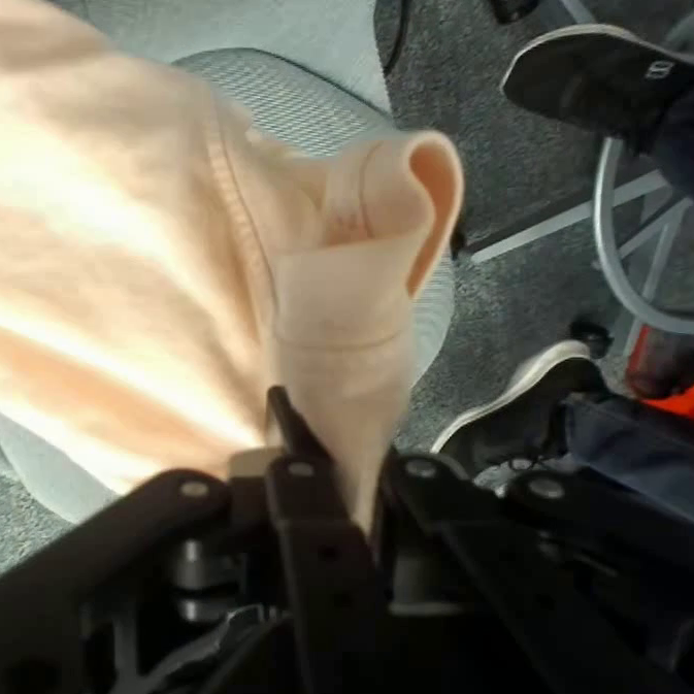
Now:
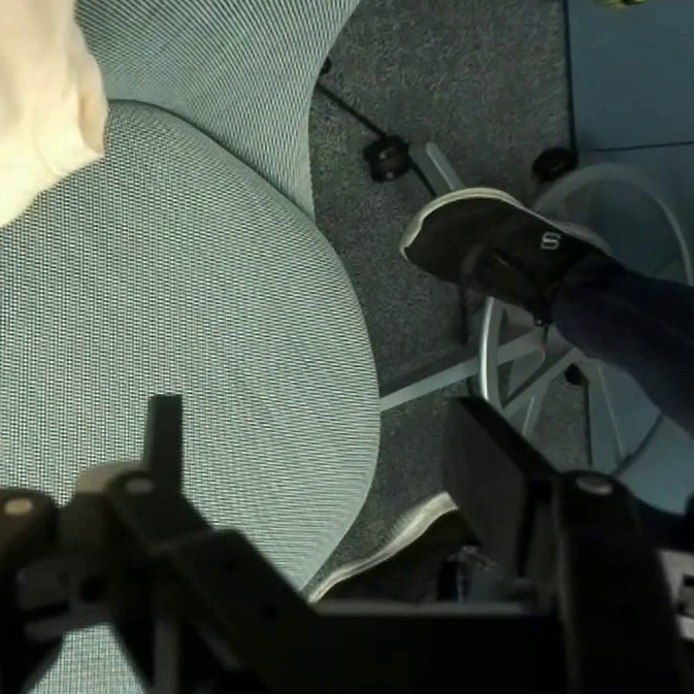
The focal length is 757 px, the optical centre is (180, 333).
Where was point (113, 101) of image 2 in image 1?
[203, 54]
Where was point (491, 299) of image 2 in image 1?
[607, 144]
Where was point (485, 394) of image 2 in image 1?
[599, 236]
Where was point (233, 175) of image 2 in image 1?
[311, 94]
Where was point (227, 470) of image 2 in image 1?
hidden
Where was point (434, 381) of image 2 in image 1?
[562, 219]
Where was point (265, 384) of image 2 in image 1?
hidden
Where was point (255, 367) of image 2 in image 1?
hidden
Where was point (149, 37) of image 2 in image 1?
[221, 18]
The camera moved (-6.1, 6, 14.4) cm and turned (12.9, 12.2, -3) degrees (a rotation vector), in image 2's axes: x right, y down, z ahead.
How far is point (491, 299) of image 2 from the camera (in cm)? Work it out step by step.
In image 1: (607, 144)
Lens distortion: small
Without the rotation = (607, 144) rotated by (-12.9, -12.2, 3) degrees = (411, 343)
Disparity in x = 411 - 491 = -80 px
Pixels from centre = 411 - 180 = 231 px
Depth = (focal length * move right - pixels from centre * move ahead) / disparity = (757 * (-6.1) - 231 * 14.4) / (-80) = (-4617.7 - 3326.4) / (-80) = -7944.1 / (-80) = 99.3 cm
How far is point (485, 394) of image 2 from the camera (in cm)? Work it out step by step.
In image 1: (599, 236)
Lens distortion: small
Without the rotation = (599, 236) rotated by (-12.9, -12.2, 3) degrees = (407, 425)
Disparity in x = 407 - 485 = -78 px
Pixels from centre = 407 - 180 = 227 px
Depth = (focal length * move right - pixels from centre * move ahead) / disparity = (757 * (-6.1) - 227 * 14.4) / (-78) = (-4617.7 - 3268.8) / (-78) = -7886.5 / (-78) = 101.1 cm
